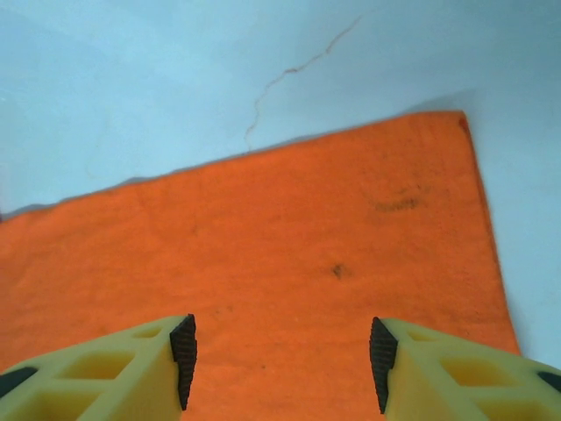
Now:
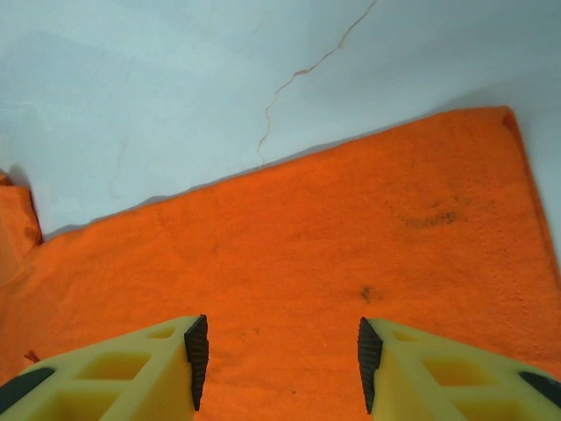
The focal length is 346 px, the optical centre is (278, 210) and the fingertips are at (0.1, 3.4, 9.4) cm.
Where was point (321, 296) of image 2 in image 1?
[295, 274]
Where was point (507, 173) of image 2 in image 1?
[460, 166]
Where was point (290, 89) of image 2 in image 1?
[280, 84]
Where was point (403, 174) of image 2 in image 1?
[376, 164]
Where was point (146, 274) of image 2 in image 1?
[118, 254]
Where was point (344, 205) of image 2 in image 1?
[322, 190]
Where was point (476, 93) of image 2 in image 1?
[439, 99]
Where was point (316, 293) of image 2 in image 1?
[291, 271]
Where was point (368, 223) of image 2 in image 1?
[343, 206]
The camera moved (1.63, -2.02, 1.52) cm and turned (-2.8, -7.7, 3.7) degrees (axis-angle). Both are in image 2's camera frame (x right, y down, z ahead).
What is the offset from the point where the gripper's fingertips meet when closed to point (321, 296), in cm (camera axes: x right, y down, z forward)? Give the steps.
In image 1: (295, 274)
Lens distortion: small
Corrected for the turn = (295, 274) rotated by (2.8, 7.7, -3.7) degrees = (345, 255)
Disparity in y = 255 − 296 = -41 px
Pixels from centre = 255 − 210 = 45 px
Depth = (focal length × move down − pixels from centre × move ahead) ÷ disparity = (346 × (-2.02) − 45 × 1.52) ÷ (-41) = (-698.92 − 68.4) ÷ (-41) = -767.32 ÷ (-41) = 18.7 cm
Right of the camera = (x − centre x) × depth ÷ focal length = (321 − 278) × 18.7 ÷ 346 = 2.3 cm
Down from the camera = (y − centre y) × depth ÷ focal length = (296 − 210) × 18.7 ÷ 346 = 4.6 cm
Offset = (right, down, depth) − fingertips = (2.3, 4.6, 18.7) − (0.1, 3.4, 9.4) = (2.2, 1.2, 9.3) cm
If I closed now, would that point be between the fingertips? no
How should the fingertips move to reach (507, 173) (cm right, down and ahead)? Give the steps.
In image 1: (460, 166)
Lens distortion: small
Corrected for the turn = (460, 166) rotated by (2.8, 7.7, -3.7) degrees = (522, 130)
Disparity in y = 130 − 173 = -43 px
Pixels from centre = 130 − 210 = -80 px
Depth = (focal length × move down − pixels from centre × move ahead) ÷ disparity = (346 × (-2.02) − (-80) × 1.52) ÷ (-43) = (-698.92 − (-121.6)) ÷ (-43) = -577.32 ÷ (-43) = 13.4 cm
Right of the camera = (x − centre x) × depth ÷ focal length = (507 − 278) × 13.4 ÷ 346 = 8.9 cm
Down from the camera = (y − centre y) × depth ÷ focal length = (173 − 210) × 13.4 ÷ 346 = -1.4 cm
Offset = (right, down, depth) − fingertips = (8.9, -1.4, 13.4) − (0.1, 3.4, 9.4) = (8.8, -4.8, 4.0) cm
If I closed now, would that point be between the fingertips? no
